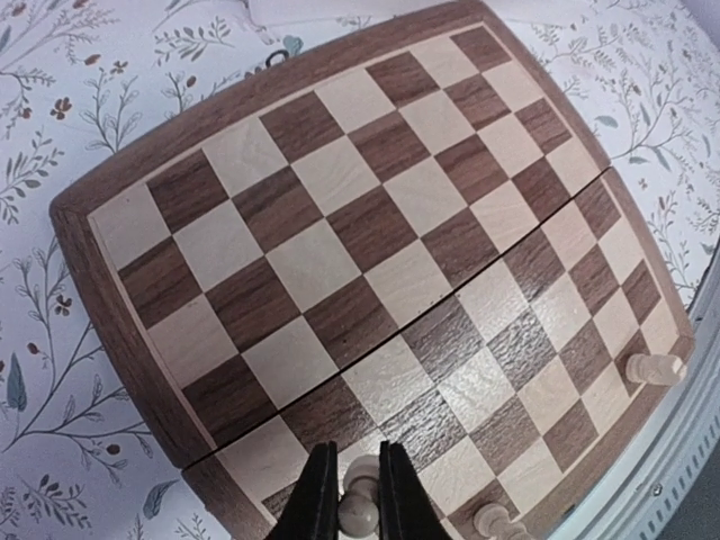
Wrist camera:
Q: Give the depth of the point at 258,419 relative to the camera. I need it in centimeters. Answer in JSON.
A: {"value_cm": 14.6}
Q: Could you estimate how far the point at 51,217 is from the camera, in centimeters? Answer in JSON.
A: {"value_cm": 14.6}
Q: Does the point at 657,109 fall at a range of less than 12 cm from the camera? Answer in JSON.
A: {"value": false}
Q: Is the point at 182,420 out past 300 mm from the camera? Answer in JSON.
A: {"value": false}
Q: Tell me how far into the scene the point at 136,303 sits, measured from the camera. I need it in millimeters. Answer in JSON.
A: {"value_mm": 147}
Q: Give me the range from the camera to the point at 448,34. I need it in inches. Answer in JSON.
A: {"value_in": 7.7}
